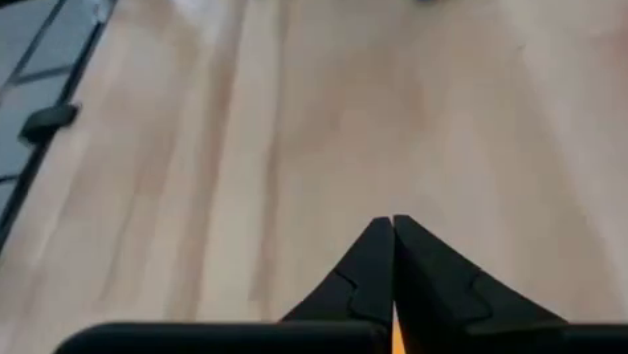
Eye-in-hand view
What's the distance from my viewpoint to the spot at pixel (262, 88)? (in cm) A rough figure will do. 37 cm
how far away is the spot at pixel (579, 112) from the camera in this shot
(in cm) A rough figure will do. 26 cm
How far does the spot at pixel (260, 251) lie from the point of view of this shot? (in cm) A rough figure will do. 28 cm
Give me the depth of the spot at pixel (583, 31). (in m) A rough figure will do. 0.29 m
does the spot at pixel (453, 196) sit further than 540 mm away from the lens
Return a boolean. false
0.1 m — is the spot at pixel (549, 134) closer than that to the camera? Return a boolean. false
